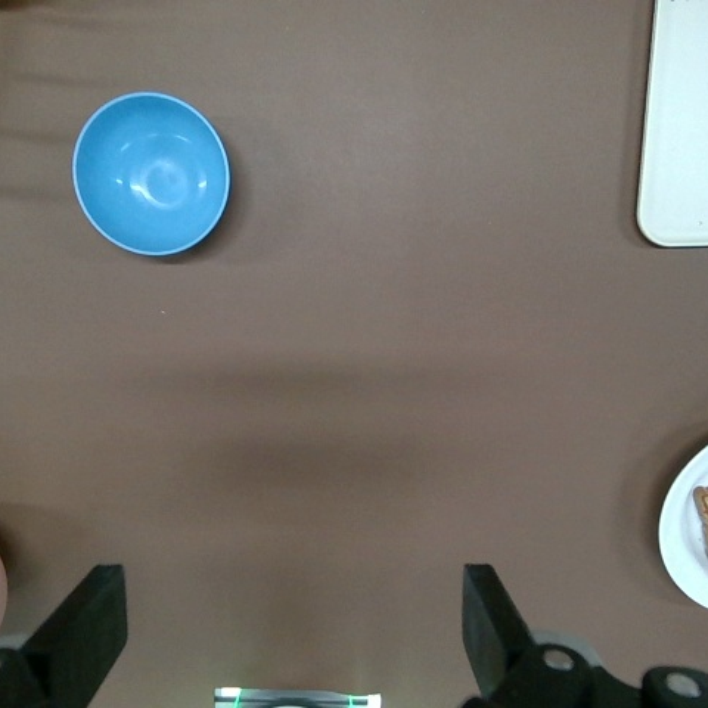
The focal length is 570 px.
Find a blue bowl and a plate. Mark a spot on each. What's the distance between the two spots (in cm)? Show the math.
Blue bowl: at (151, 173), depth: about 53.1 cm
Plate: at (688, 540), depth: about 60.4 cm
Difference across the image: about 66.0 cm
Depth difference = 60.4 - 53.1 = 7.3 cm
Total distance = sqrt(difference across the image^2 + depth difference^2) = sqrt(66.0^2 + 7.3^2) = 66.4 cm
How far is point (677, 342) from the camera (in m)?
0.577
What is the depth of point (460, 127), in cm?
53.4
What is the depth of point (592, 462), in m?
0.604
